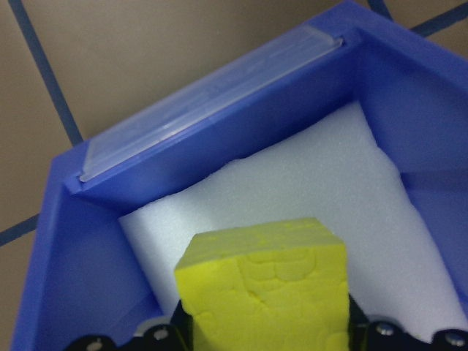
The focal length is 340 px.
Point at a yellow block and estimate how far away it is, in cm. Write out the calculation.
Location: (266, 284)
Opposite edges: (176, 284), (347, 284)
Size in the image = 347 - 176 = 171 px
Physical size ≈ 6.3 cm
Depth = focal length · physical size / size in the image = 340 · 6.3 / 171 = 12.5 cm
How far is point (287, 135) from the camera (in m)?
0.242
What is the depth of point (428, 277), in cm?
21.0
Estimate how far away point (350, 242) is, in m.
0.224
